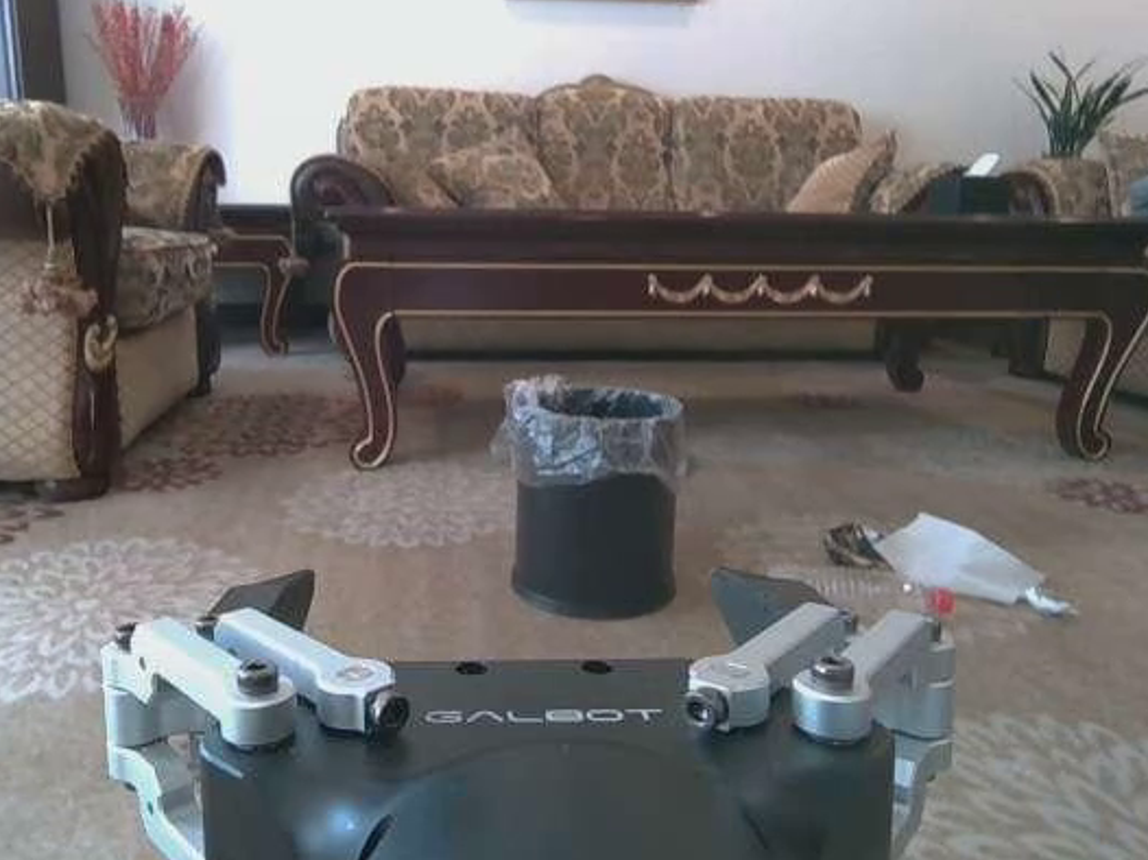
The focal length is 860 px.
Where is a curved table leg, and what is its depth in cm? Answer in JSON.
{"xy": [1109, 335], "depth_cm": 176.6}
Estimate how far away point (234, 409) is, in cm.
218.9
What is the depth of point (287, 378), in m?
2.567
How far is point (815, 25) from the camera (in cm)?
359.0
